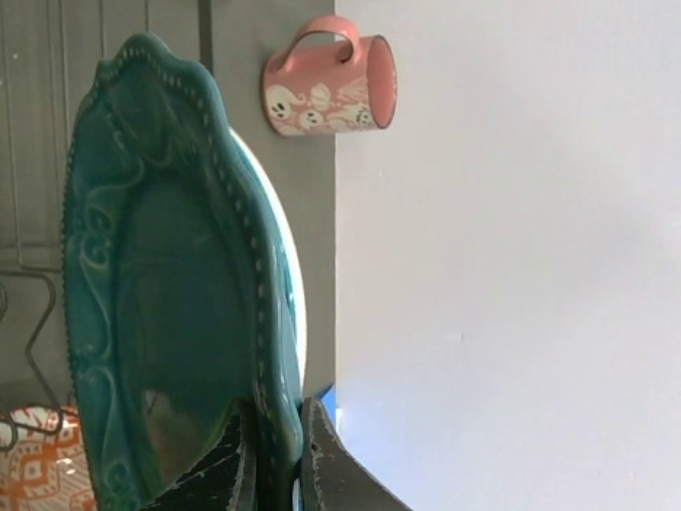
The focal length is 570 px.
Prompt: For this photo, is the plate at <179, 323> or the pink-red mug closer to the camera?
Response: plate

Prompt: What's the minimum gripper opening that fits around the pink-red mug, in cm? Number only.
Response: 13.6

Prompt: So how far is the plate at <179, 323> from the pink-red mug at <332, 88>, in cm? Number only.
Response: 42.3

